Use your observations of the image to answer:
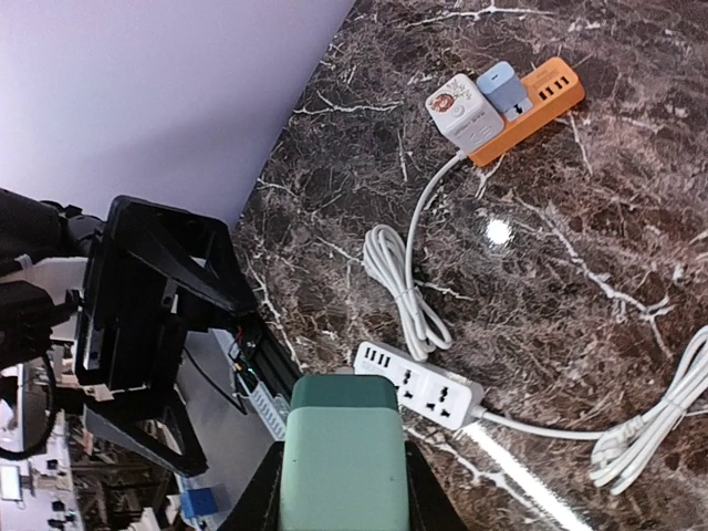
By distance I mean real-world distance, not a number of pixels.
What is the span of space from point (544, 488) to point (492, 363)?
144mm

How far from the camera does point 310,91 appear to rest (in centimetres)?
70.4

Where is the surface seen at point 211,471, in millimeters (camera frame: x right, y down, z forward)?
(-280, 436, 693)

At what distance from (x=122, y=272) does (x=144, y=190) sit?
2.013ft

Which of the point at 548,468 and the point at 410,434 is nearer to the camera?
the point at 548,468

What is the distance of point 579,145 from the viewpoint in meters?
0.334

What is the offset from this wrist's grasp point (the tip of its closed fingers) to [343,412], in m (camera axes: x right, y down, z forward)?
(0.000, -0.019, -0.011)

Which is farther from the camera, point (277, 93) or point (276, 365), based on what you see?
point (277, 93)

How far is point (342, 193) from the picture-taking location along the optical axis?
1.886ft

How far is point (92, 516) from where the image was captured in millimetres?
2055

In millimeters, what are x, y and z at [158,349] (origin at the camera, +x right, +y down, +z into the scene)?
(-113, 50, 209)

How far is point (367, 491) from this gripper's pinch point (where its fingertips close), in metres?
0.028

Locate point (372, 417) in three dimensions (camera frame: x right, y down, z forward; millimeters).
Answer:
(7, 34, 82)

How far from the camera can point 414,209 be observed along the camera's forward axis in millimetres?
474

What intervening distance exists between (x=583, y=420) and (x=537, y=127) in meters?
0.308

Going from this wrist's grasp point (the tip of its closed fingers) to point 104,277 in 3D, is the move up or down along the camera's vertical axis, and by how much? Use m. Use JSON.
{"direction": "up", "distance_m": 0.047}

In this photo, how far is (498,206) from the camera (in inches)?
15.48

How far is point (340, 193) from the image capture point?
580 mm

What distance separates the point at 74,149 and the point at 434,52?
2.147ft

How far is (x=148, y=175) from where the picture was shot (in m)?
0.681

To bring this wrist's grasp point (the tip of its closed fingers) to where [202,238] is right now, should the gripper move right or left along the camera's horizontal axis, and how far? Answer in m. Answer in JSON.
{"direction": "left", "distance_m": 0.075}

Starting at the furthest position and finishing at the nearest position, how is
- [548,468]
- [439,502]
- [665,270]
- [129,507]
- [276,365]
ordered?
1. [129,507]
2. [276,365]
3. [548,468]
4. [665,270]
5. [439,502]

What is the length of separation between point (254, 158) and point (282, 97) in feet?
0.481

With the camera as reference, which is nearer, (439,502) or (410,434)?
(439,502)

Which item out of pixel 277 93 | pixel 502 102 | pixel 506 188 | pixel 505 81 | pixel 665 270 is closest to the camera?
pixel 665 270

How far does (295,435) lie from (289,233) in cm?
58.5

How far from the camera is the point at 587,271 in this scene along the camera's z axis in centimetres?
31.2
